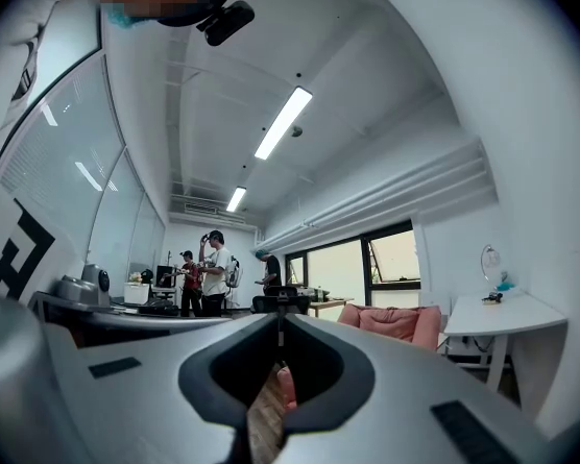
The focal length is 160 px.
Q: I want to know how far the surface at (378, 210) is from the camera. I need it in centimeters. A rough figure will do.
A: about 208 centimeters
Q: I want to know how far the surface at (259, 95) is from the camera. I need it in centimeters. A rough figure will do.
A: about 170 centimeters
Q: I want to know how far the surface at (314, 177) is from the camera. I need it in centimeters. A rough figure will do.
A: about 324 centimeters
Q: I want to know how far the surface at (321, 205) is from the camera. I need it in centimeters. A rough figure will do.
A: about 292 centimeters
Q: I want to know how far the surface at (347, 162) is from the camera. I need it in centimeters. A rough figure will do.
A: about 250 centimeters
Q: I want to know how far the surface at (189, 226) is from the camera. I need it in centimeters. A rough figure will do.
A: about 415 centimeters
